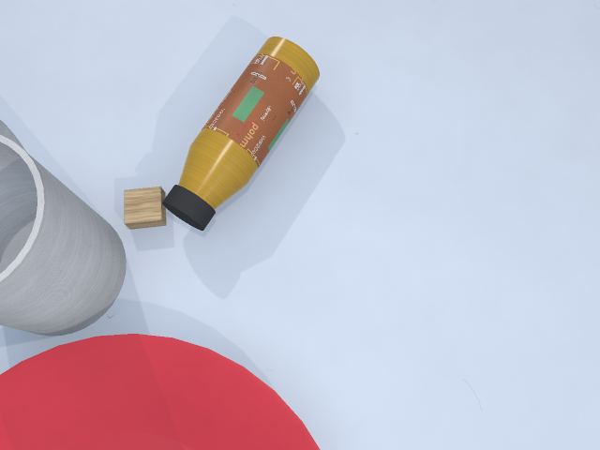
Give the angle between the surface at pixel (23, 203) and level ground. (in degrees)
90 degrees
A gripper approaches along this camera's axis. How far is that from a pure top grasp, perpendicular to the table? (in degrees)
18 degrees
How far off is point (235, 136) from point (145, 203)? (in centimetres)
7 cm
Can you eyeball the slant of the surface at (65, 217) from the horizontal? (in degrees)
90 degrees
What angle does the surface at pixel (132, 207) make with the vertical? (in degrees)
90 degrees
